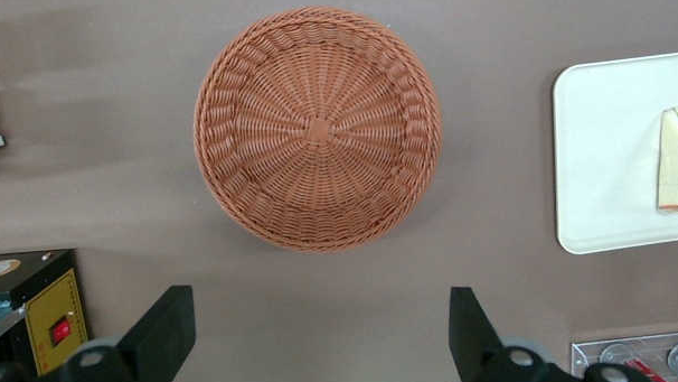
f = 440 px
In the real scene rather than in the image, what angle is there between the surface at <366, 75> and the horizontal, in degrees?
3°

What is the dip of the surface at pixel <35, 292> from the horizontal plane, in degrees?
88°

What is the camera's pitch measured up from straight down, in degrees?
16°

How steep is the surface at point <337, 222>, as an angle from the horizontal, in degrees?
54°

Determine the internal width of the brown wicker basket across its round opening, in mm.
273 mm

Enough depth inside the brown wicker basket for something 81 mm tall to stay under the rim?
no

